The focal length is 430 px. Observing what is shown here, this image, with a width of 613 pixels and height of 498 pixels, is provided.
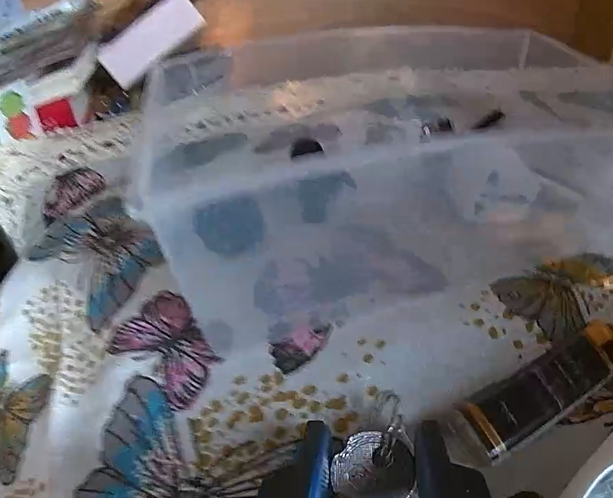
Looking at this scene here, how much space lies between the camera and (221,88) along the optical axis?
0.847 ft

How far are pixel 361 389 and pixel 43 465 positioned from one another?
124mm

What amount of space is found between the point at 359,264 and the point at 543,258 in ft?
0.314

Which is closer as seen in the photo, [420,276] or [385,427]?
[385,427]

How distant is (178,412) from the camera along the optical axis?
0.449ft

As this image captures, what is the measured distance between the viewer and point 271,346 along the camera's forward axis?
15.6 centimetres

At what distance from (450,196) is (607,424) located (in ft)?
0.328

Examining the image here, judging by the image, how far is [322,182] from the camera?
11.4 cm

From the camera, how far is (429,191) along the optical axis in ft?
0.419

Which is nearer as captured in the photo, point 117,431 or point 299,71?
point 117,431

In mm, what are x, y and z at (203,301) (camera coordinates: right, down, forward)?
(-33, 16, 135)

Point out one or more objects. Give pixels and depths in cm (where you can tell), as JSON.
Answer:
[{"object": "ring", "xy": [375, 469]}, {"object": "clear plastic bin", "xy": [410, 178]}, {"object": "butterfly cloth", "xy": [153, 435], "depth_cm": 13.1}]

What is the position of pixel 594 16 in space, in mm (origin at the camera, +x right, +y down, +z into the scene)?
(311, -296, 362)

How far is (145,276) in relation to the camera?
0.188 m

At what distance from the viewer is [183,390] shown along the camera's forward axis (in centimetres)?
14.4

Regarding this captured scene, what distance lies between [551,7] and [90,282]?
515mm

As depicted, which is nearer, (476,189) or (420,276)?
(476,189)

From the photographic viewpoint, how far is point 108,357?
0.518ft
